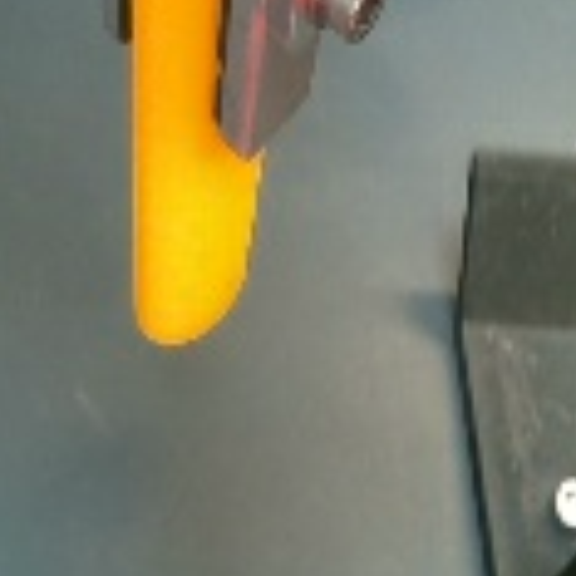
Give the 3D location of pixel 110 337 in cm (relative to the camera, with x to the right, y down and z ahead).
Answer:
(-5.7, 1.2, 24.6)

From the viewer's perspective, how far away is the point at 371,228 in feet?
0.909

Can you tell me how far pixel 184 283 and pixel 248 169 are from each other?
0.087ft

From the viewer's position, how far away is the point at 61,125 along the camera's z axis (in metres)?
0.280

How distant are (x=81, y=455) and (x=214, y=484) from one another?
0.040 metres

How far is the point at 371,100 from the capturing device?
0.991 ft

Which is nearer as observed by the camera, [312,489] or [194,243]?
[194,243]

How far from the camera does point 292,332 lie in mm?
256

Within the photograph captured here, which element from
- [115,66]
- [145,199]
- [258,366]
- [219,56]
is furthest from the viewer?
[115,66]

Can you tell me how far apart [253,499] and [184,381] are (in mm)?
35

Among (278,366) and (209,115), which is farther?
(278,366)

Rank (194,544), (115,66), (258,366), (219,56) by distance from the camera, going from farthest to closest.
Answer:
(115,66) > (258,366) > (194,544) > (219,56)

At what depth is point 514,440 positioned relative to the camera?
242 millimetres

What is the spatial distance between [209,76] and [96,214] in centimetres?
14.4

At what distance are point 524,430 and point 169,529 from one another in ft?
0.349

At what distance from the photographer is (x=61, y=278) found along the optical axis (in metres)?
0.253

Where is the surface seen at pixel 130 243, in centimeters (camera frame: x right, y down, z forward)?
(-5.4, -1.1, 26.2)

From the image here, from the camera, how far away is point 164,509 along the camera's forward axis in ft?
0.741

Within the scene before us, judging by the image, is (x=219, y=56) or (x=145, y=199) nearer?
(x=219, y=56)

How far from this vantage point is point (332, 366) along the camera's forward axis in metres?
0.252

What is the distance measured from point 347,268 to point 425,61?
84 millimetres

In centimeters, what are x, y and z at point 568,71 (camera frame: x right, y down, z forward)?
(10.8, -6.4, 32.0)

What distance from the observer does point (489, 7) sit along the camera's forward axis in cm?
33.1
